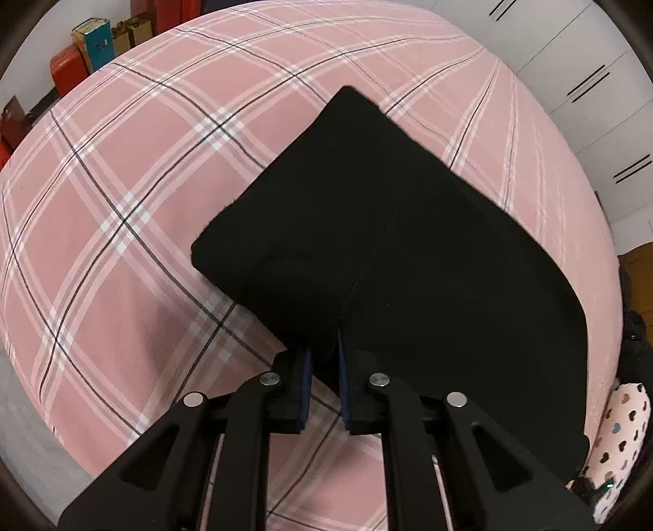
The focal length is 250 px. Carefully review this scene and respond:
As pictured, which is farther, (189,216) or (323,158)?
(323,158)

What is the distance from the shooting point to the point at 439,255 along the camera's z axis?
0.157m

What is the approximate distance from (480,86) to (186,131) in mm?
538

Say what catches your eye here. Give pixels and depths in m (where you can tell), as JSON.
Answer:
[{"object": "pink plaid bed", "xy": [134, 228], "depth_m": 0.114}, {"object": "spotted pink cloth", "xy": [619, 433]}]

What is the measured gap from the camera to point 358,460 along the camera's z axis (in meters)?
0.124

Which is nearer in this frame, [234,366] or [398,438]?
[398,438]

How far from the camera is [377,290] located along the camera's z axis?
13.9cm

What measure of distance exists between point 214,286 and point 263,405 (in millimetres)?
80

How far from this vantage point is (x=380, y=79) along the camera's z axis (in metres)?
0.221

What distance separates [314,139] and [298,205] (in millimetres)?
53

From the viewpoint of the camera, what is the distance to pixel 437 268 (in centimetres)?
15.4

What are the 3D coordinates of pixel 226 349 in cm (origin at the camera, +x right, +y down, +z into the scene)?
(-5.2, 4.4, 12.1)

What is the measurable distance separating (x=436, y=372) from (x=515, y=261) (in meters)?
0.132

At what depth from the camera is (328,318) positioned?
11.9 centimetres

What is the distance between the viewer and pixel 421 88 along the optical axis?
0.246 m

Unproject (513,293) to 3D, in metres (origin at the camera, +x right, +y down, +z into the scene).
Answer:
(0.162, 0.024, 0.170)

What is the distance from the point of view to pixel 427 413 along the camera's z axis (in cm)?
6.6

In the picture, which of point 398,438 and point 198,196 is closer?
point 398,438
